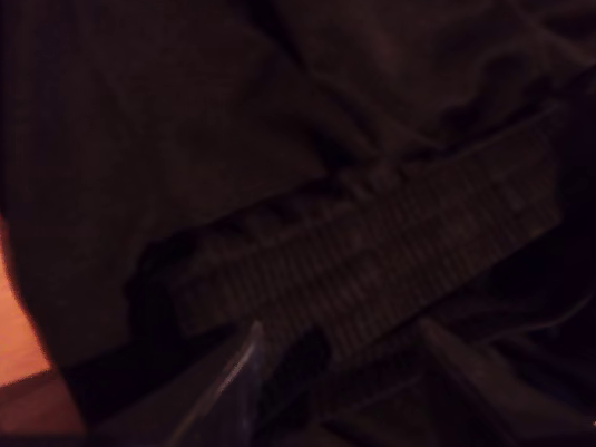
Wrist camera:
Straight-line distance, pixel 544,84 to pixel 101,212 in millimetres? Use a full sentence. The Euclidean distance from pixel 544,84 to pixel 101,212 measures 218 mm.
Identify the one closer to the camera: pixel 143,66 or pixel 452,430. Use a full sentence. Of pixel 143,66 and pixel 452,430, the camera is closer to pixel 452,430.
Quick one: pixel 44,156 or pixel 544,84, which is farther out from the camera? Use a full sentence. Of pixel 544,84 and pixel 44,156, the one sitting further away is pixel 544,84.
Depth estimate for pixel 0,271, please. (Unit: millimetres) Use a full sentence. The camera sees pixel 0,271 at a depth of 191 mm.
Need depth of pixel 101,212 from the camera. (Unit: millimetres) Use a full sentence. The photo places pixel 101,212 at a depth of 195 mm.
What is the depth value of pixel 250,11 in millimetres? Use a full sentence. The estimated depth of pixel 250,11 from the camera is 213 mm.
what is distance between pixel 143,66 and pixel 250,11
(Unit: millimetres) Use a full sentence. Pixel 250,11 lies at a distance from pixel 143,66 of about 50 mm.
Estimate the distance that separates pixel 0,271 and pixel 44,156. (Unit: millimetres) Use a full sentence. In the real scene, pixel 0,271 and pixel 44,156 are separated by 45 mm, point to point.
